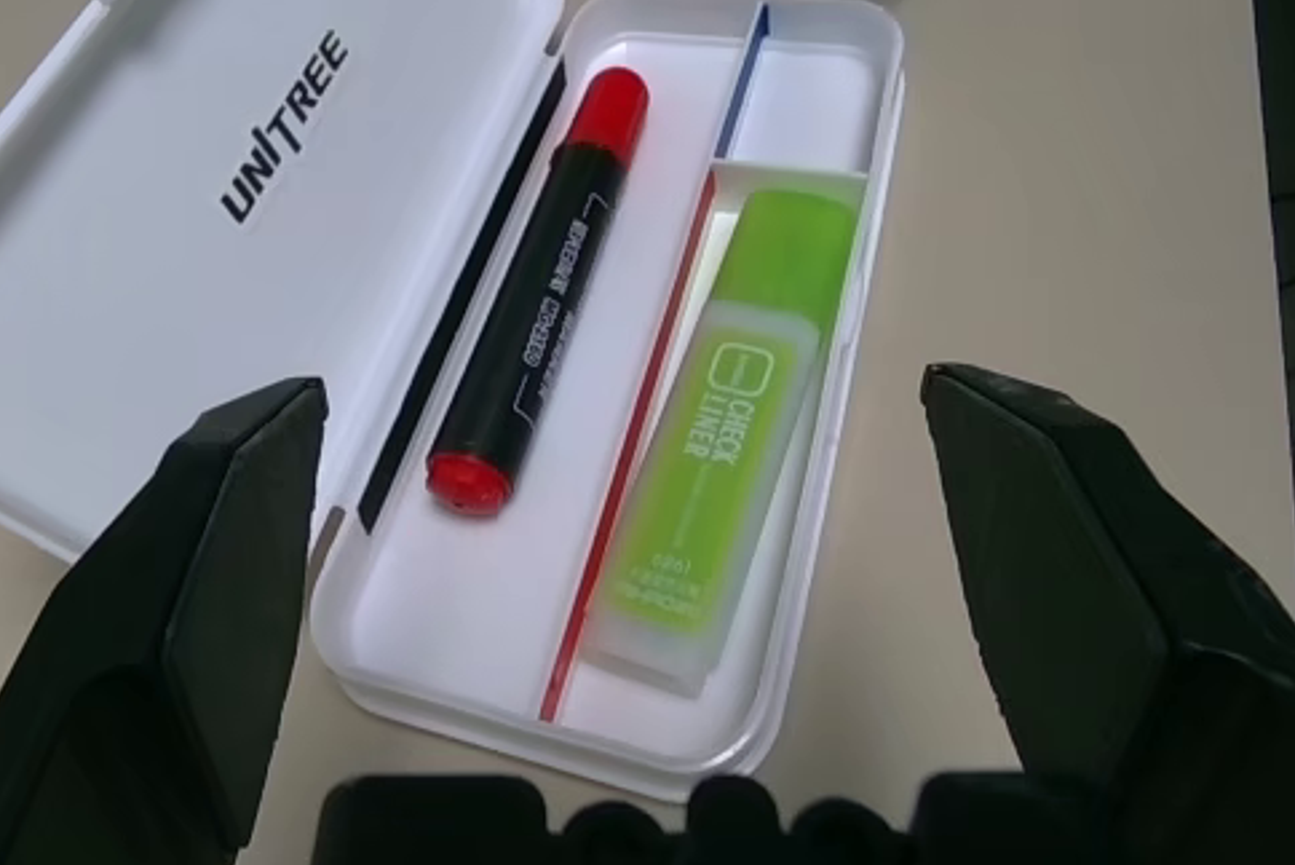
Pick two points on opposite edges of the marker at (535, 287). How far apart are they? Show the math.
Actual size ≈ 1.7 cm
Endpoints: (506, 276), (576, 303)
Apparent size = √((576 - 506)² + (303 - 276)²) = 75 px
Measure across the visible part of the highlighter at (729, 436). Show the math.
Actual size ≈ 2.6 cm
Endpoints: (661, 413), (784, 456)
Apparent size = √((784 - 661)² + (456 - 413)²) = 130 px
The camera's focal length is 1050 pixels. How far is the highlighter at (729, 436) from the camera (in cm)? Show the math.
Distance from the camera = focal length · actual size / apparent size = 1050 · 2.6 / 130 = 21.0 cm
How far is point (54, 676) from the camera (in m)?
0.076
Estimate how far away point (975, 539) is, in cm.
10.8
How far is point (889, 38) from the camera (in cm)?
27.2
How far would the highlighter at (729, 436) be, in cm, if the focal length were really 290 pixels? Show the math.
Distance from the camera = focal length · actual size / apparent size = 290 · 2.6 / 130 = 5.8 cm
